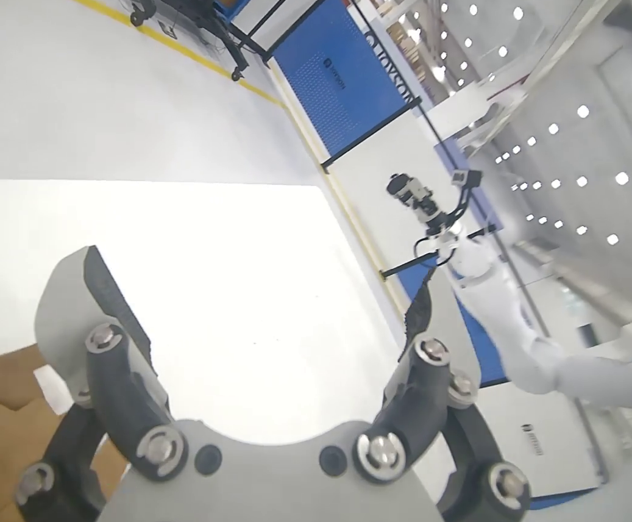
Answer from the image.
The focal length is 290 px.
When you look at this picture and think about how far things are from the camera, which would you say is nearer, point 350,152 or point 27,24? Point 27,24 is closest.
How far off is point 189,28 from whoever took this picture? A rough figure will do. That's 2.1m.
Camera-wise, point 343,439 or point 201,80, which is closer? It's point 343,439.
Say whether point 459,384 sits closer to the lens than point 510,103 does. yes
